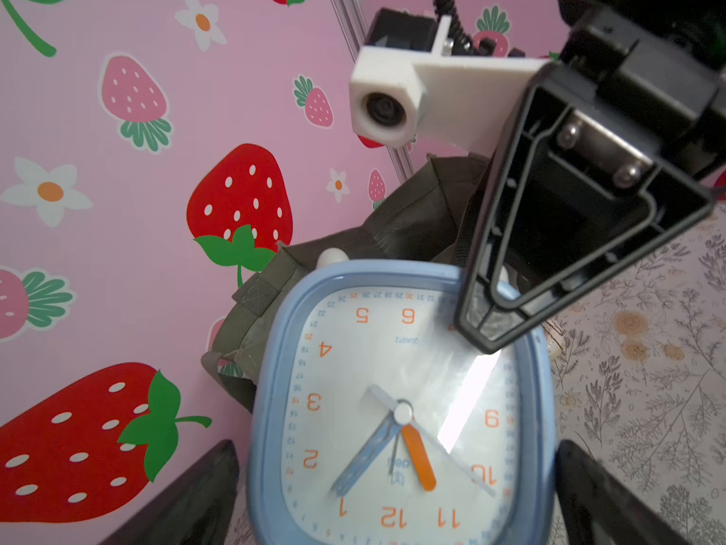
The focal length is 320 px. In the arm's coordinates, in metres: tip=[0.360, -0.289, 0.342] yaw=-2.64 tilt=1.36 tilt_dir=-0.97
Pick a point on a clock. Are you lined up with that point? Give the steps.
Clock: pixel (400, 393)
Where the gripper would land if lowered straight down: (410, 461)
Gap right in the image ≈ 0.000 m
Gap up in the image ≈ 0.017 m
Image right, in the arm's axes = (cos(yaw), sin(yaw)) = (cos(-2.64), sin(-2.64)) = (-0.877, -0.481)
Image up, in the arm's axes = (-sin(yaw), cos(yaw)) = (0.481, -0.877)
Move = gap right * image right + gap up * image up = 0.000 * (-0.877, -0.481) + 0.017 * (0.481, -0.877) = (0.008, -0.015) m
Target = tip + move = (0.360, -0.289) + (0.008, -0.015) = (0.368, -0.304) m
Distance to move = sqrt(0.008^2 + (-0.015)^2) = 0.017 m
Lined up (within 0.02 m)? 0.017 < 0.02, so yes
